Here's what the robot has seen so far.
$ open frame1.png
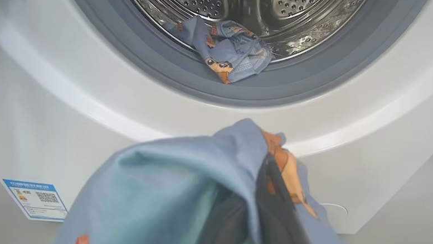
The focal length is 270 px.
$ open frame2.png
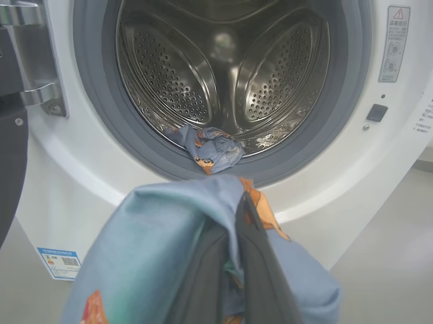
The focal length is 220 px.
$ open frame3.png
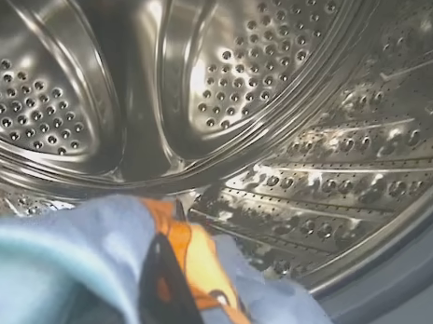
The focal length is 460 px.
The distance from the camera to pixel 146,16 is 389 millimetres.
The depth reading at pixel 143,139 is 463 millimetres.
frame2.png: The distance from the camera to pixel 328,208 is 354 millimetres.
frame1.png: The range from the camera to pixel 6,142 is 343 millimetres.
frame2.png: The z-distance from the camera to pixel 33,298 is 464 millimetres.
